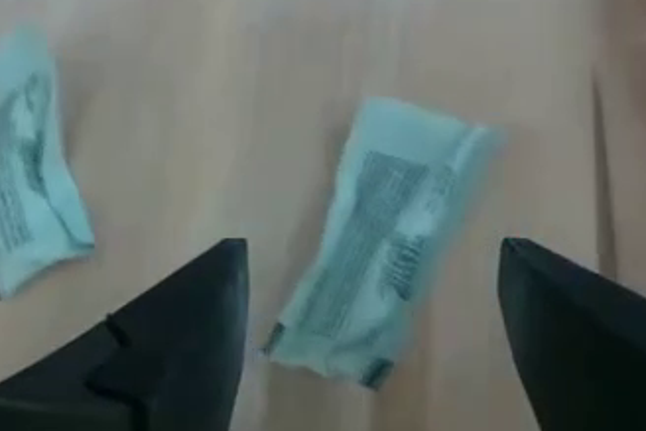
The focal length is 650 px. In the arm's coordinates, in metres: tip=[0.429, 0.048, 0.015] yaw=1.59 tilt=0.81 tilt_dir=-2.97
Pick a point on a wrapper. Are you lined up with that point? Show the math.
Wrapper: at (383, 239)
Going straight down, the gripper lands at: (396, 300)
Gap right in the image ≈ -0.003 m
Gap up in the image ≈ 0.012 m
Image right, in the arm's axes = (cos(yaw), sin(yaw)) = (cos(1.59), sin(1.59)) = (-0.019, 1.000)
Image up, in the arm's axes = (-sin(yaw), cos(yaw)) = (-1.000, -0.019)
Move = gap right · image right + gap up · image up = -0.003 · (-0.019, 1.000) + 0.012 · (-1.000, -0.019) = (-0.012, -0.003) m
Goal = tip + move = (0.429, 0.048) + (-0.012, -0.003) = (0.417, 0.045) m
Length of the move = √((-0.012)² + (-0.003)²) = 0.012 m
Lined up (within 0.02 m)? 0.012 < 0.02, so yes
